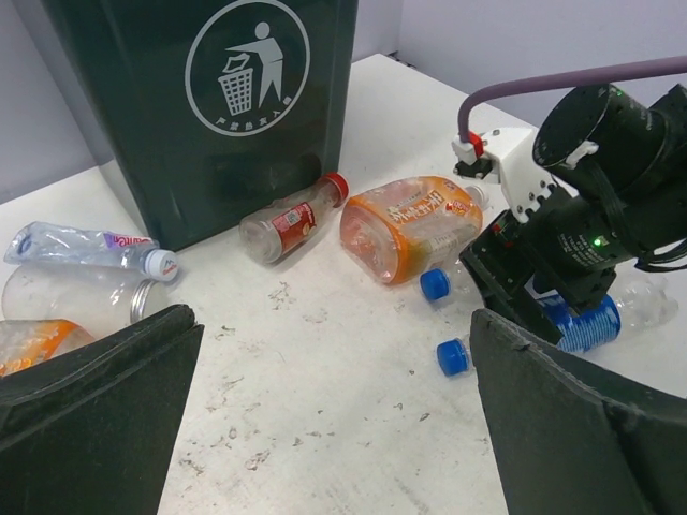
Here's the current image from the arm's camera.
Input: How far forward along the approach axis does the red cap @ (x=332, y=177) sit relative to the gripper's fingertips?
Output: I'd say 36.3 cm.
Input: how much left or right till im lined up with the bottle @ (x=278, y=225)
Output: For the bottle @ (x=278, y=225): 7.0 cm to the left.
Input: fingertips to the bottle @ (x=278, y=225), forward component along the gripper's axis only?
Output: Approximately 25.6 cm.
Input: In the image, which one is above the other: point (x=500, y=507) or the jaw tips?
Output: In the image, the jaw tips are above point (x=500, y=507).
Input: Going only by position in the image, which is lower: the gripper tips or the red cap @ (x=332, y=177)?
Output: The gripper tips are lower in the image.
